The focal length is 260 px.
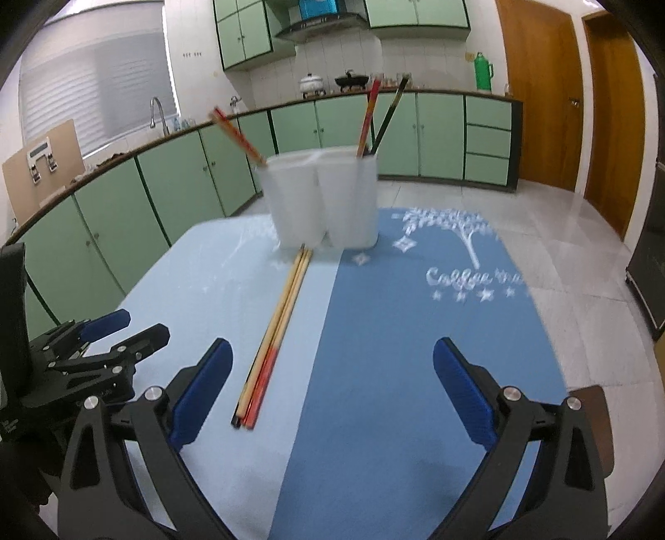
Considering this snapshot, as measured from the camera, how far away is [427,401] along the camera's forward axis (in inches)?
6.43

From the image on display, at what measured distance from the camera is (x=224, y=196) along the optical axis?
5.519ft

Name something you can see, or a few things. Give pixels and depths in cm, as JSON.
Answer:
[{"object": "two-tone blue cloth", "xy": [395, 353], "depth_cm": 20.3}, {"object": "white two-compartment utensil holder", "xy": [322, 200], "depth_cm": 30.3}]

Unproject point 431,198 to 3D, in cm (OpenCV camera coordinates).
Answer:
(69.4, -51.5, 164.9)

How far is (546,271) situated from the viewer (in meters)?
0.919

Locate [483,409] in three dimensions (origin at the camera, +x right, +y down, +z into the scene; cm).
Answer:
(4.7, 4.3, 6.0)

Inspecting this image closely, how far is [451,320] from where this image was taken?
219 millimetres

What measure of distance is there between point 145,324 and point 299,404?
247 millimetres

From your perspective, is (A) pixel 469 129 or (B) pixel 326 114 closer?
(A) pixel 469 129

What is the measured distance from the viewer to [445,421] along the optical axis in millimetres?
147

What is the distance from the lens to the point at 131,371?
11.3 centimetres

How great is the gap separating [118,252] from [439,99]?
7.527 ft

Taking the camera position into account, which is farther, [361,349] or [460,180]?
[460,180]

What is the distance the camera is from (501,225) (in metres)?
1.267

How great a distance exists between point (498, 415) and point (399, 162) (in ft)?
6.904

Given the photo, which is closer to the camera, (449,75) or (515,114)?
(515,114)

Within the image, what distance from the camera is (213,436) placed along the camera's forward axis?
0.156 metres

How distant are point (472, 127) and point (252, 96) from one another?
237.3 cm
